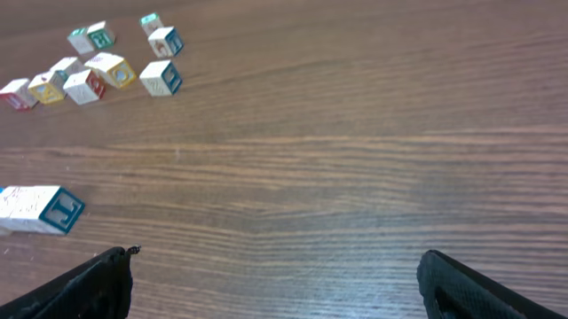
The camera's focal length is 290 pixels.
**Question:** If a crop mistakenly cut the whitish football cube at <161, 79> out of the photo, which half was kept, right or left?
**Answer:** right

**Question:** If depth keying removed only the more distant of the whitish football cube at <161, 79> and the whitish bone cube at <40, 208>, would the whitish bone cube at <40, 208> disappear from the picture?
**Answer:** no

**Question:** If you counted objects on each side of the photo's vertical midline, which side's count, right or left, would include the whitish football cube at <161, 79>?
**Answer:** left

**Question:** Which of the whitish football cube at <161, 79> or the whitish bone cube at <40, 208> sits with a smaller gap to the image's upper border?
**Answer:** the whitish football cube

